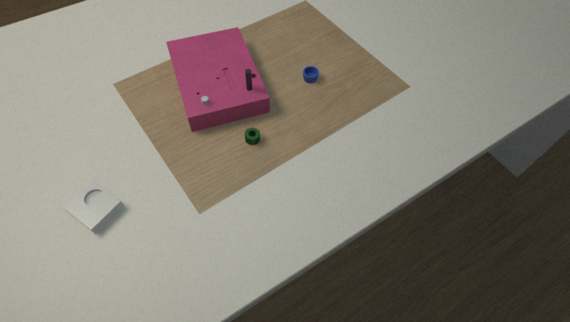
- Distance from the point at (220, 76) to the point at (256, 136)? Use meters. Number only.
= 0.150
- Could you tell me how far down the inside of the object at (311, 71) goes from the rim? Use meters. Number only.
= 0.015
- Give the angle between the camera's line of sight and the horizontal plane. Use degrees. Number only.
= 57
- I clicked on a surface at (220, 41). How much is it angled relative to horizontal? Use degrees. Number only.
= 0
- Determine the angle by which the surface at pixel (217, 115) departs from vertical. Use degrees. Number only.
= 0
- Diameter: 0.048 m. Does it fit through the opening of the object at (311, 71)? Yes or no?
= No
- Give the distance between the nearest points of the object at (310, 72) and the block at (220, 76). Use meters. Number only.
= 0.095
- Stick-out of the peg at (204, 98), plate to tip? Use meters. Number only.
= 0.011
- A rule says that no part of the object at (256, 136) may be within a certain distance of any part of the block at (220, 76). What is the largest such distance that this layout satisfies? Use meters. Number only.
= 0.039
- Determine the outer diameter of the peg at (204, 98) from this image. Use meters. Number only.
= 0.013
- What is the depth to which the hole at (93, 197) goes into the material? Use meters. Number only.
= 0.007
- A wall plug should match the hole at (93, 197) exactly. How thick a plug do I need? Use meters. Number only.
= 0.031
